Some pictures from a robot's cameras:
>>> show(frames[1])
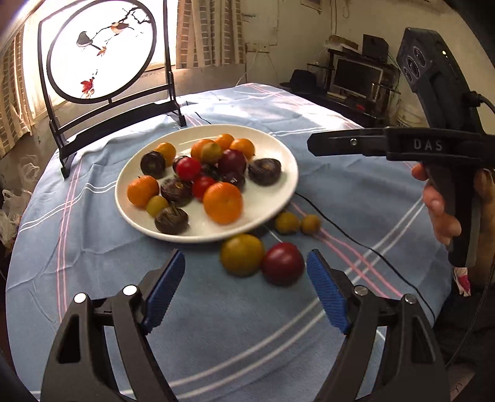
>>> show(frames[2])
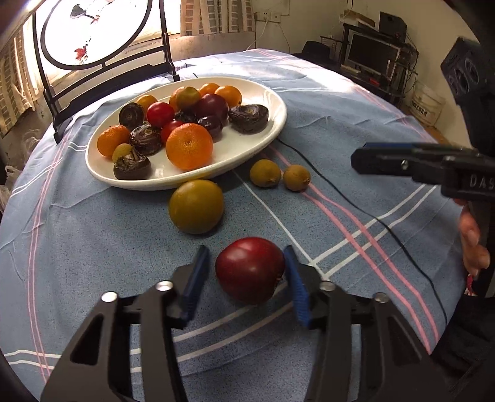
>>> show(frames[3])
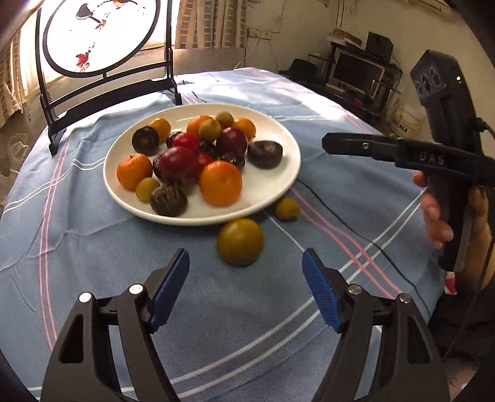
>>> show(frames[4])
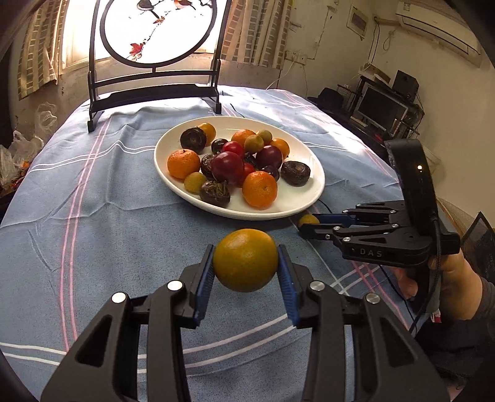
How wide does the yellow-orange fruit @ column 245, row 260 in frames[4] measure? 3.8 cm, roughly.
